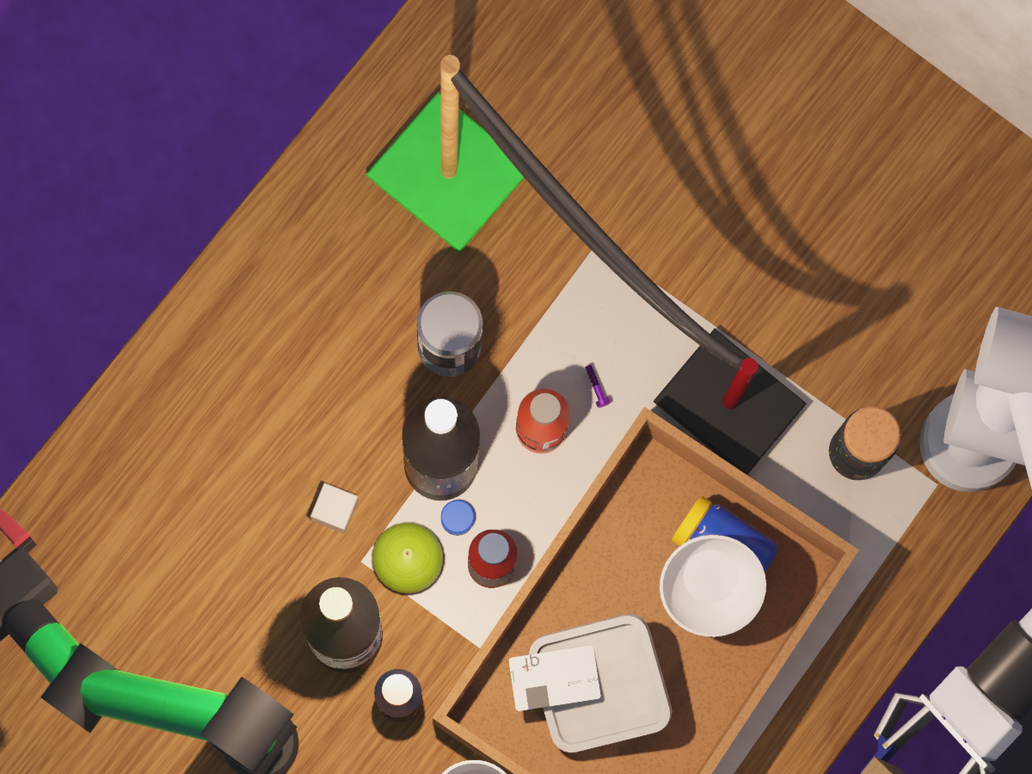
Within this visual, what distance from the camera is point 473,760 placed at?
2989mm

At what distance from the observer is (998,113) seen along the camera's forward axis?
3.231 m

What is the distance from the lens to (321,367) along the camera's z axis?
316.5 cm

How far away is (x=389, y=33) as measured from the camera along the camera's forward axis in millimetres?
3231

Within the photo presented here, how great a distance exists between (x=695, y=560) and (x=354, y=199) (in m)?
0.524

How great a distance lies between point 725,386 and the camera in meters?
3.156

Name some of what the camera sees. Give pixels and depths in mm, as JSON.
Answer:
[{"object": "tray", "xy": [620, 684], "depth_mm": 3061}, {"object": "bottle", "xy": [398, 695], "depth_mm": 2983}]

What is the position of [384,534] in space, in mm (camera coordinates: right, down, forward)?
(-133, 149, 3086)

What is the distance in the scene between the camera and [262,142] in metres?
4.170

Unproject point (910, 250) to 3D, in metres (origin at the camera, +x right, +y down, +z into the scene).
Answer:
(0.414, -0.143, 3.203)

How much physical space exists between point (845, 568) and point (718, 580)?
12.8cm

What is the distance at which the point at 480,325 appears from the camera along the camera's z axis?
305.4 centimetres

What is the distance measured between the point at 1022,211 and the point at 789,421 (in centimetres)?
34.0

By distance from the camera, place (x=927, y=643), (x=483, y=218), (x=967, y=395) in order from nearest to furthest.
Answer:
(x=967, y=395) → (x=483, y=218) → (x=927, y=643)

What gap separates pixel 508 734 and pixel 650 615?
0.621 feet

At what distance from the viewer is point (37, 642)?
2.883 metres

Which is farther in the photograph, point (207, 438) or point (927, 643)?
point (927, 643)
